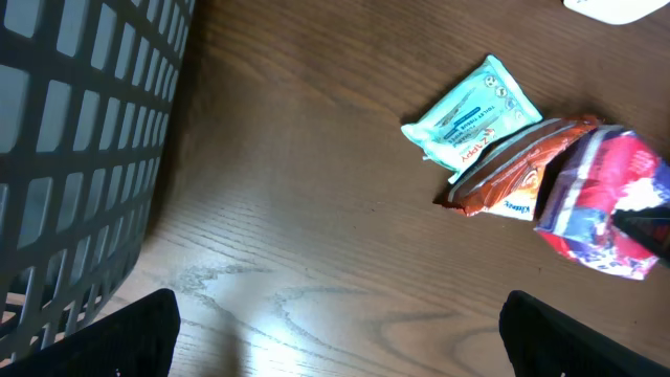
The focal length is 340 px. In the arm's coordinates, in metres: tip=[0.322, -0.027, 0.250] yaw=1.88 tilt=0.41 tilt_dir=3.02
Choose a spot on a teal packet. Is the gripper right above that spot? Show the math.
Teal packet: pixel (485, 110)
Where the gripper would land: (291, 200)
Offset right in the image ~ 0.190 m
Offset up in the image ~ 0.093 m
Image right, in the arm's axes = (cos(yaw), sin(yaw)) = (cos(1.88), sin(1.88)) = (-0.304, 0.953)
Image up, in the arm's axes = (-sin(yaw), cos(yaw)) = (-0.953, -0.304)
Move = offset right * image right + offset up * image up = 0.190 * (-0.304, 0.953) + 0.093 * (-0.953, -0.304) = (-0.146, 0.153) m
New position = tip + move = (0.322, -0.027) + (-0.146, 0.153) = (0.176, 0.126) m
Length of the move = sqrt((-0.146)**2 + 0.153**2) = 0.211 m
Lined up (within 0.02 m)? 0.211 >= 0.02, so no
